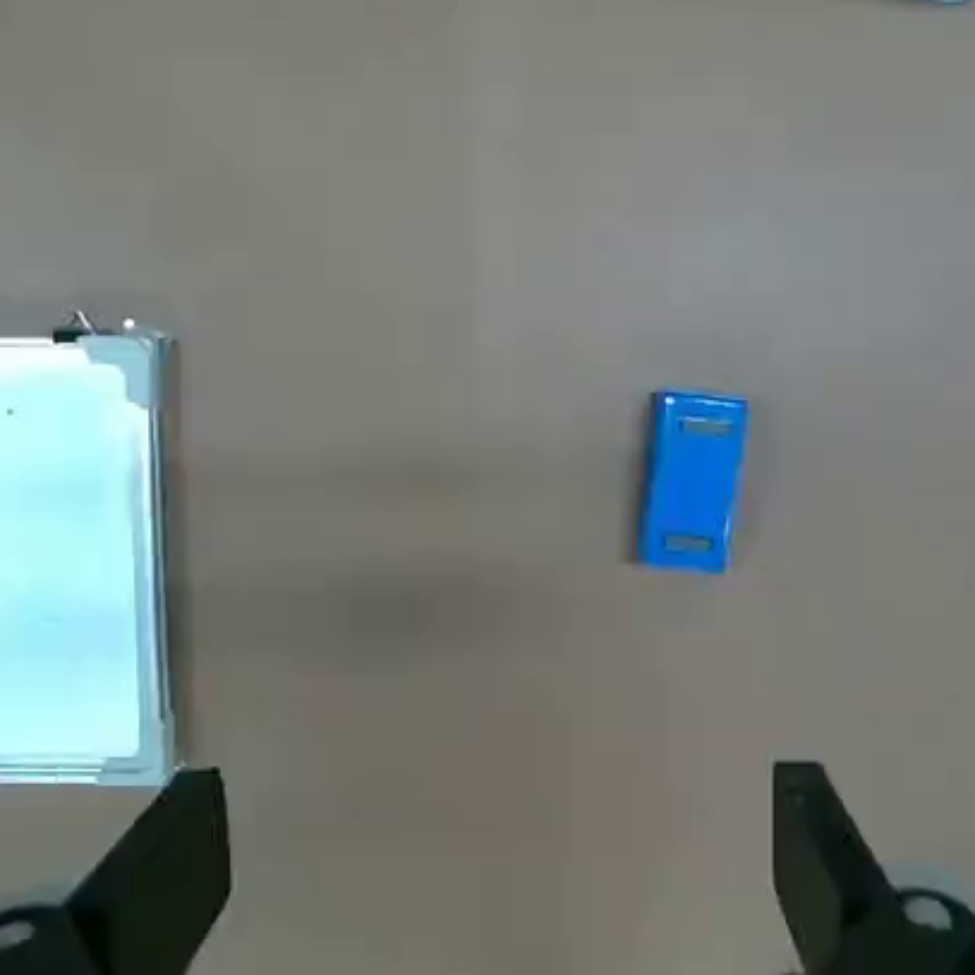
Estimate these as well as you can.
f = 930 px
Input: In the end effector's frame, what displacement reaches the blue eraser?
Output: 9.0 cm right, then 1.8 cm up, then 41.0 cm forward
